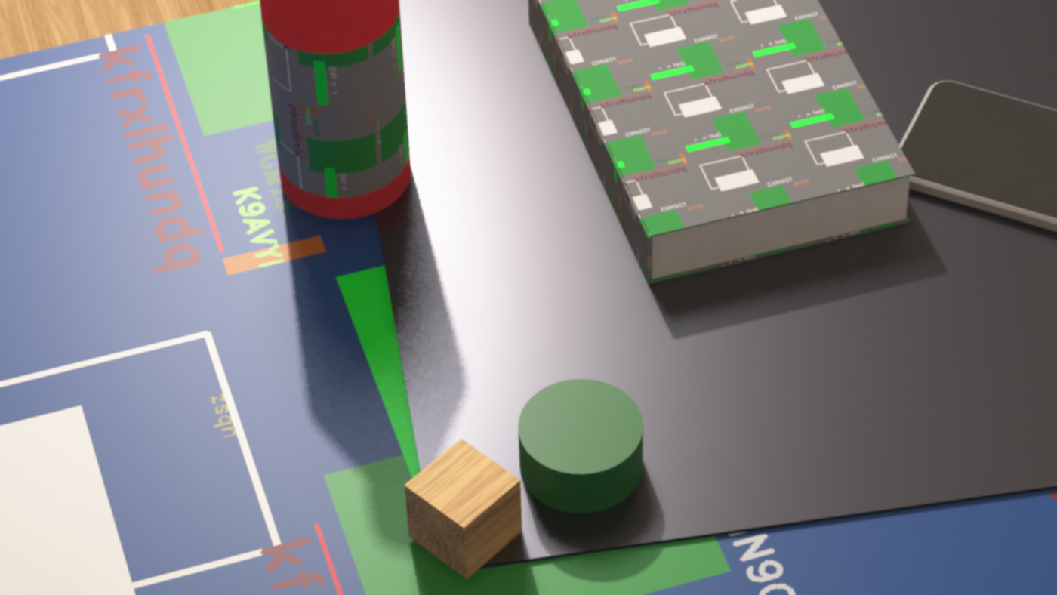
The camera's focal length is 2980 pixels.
**Question:** I'd like the distance from the camera to the cube located at (463,508). I need it in m. Format: JSON
**Answer:** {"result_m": 1.30}

**Question:** What distance is the cap located at (580,445) from the camera at (m)? Format: JSON
**Answer:** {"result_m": 1.33}

**Question:** What is the distance between the camera and point (671,539) (m)? Format: JSON
**Answer:** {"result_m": 1.33}

**Question:** how about point (1000,186), is it farther than 0.7 m from the camera
Format: JSON
**Answer:** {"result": true}

**Question:** How far away does point (765,120) sit from the point where this was shot (m)? Format: JSON
**Answer:** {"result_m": 1.47}

